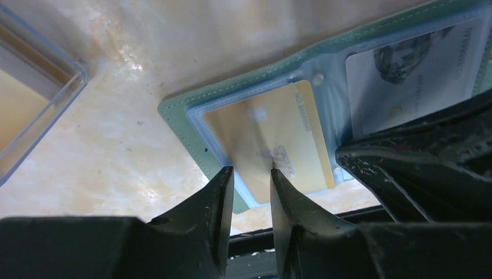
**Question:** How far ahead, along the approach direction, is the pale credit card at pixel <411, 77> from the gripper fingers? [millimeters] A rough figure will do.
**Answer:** 17 mm

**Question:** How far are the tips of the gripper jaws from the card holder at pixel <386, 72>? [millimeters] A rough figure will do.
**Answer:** 88 mm

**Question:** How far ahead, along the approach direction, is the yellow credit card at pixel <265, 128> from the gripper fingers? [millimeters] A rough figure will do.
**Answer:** 9 mm

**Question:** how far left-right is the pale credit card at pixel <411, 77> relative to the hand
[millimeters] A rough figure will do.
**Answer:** right by 76 mm

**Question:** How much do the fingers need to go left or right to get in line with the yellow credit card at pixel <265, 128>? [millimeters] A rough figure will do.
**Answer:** right by 8 mm

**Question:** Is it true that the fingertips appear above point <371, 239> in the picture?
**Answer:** yes

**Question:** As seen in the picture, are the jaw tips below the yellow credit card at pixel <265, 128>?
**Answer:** yes

